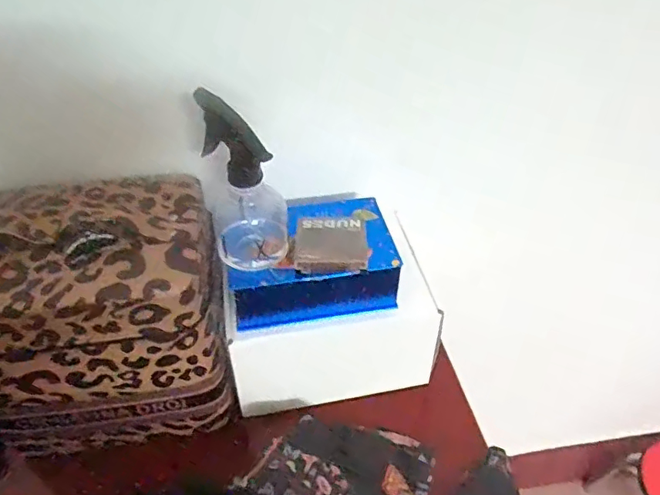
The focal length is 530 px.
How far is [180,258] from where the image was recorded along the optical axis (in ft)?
1.529

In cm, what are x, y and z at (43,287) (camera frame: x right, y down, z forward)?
(-23.7, 3.3, 43.6)

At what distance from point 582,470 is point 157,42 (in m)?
1.292

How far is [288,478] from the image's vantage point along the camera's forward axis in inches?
19.63

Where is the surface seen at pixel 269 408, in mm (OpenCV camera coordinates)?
(-69, 183, 600)

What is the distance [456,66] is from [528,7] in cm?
18.0

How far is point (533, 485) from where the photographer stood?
1.232m

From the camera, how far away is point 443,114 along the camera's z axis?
1.069 m

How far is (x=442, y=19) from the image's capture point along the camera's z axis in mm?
1002

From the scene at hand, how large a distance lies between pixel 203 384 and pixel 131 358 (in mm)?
85

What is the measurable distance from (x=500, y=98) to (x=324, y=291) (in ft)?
2.423

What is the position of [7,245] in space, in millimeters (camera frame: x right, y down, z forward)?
(-281, -2, 460)

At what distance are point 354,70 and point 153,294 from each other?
0.657 meters

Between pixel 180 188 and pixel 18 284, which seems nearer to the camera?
pixel 18 284

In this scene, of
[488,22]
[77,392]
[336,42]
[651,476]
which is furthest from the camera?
[651,476]

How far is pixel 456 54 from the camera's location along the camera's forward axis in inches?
40.73

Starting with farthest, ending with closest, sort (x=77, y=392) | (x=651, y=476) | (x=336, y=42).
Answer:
1. (x=651, y=476)
2. (x=336, y=42)
3. (x=77, y=392)

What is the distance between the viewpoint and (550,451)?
1.226m

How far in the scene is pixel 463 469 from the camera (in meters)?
0.582

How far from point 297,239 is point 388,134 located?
22.64 inches

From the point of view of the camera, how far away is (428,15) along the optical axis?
0.987 m

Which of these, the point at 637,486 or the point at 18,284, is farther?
the point at 637,486

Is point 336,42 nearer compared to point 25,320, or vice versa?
point 25,320
